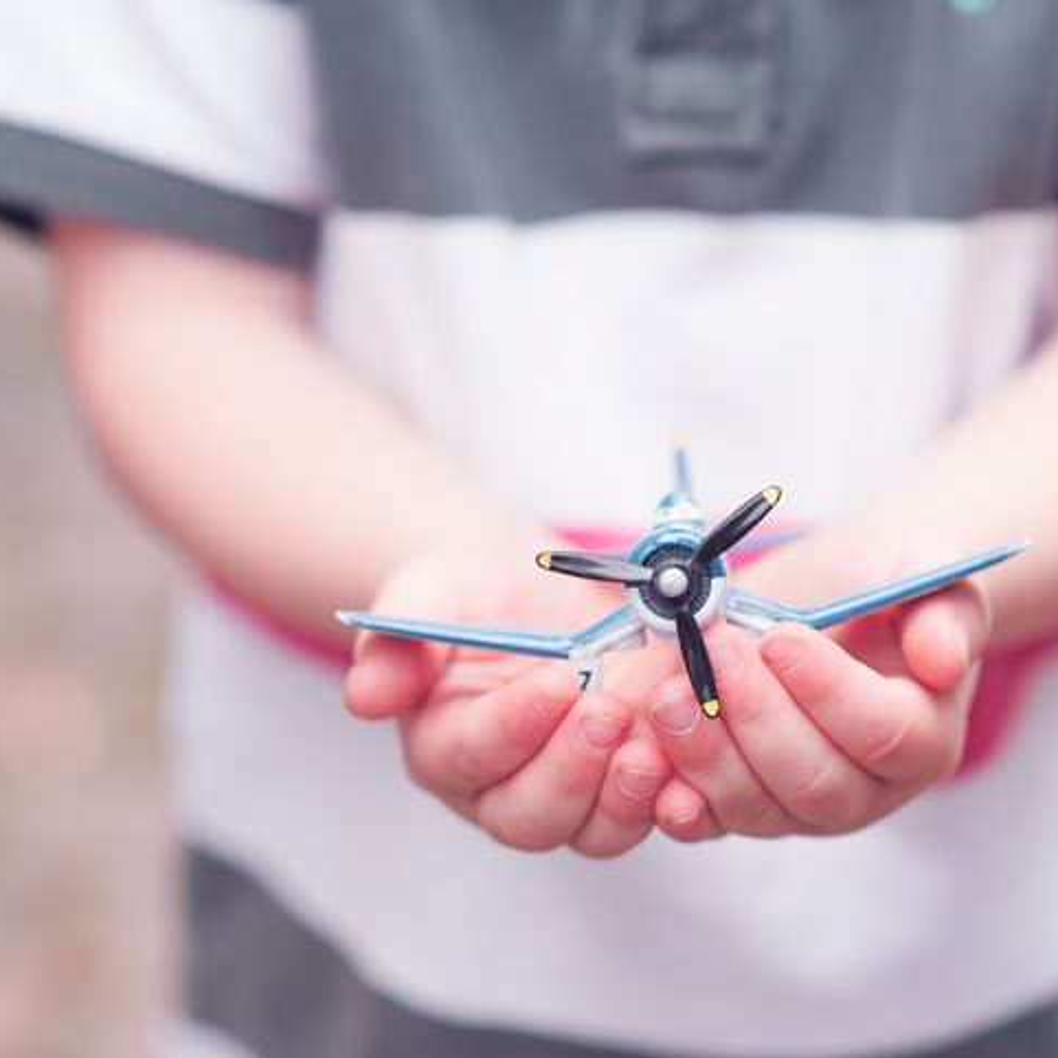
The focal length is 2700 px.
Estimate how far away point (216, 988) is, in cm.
63.2
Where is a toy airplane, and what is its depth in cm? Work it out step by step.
Pixel: (674, 593)
Endpoints: (345, 620), (1023, 547)
Size in the image = sqrt((1023 - 345)**2 + (620 - 547)**2) = 682 px
Physical size ~ 11.3 cm
Depth = focal length * physical size / size in the image = 2700 * 11.3 / 682 = 44.7 cm
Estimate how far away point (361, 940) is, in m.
0.577
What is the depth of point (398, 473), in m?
0.522
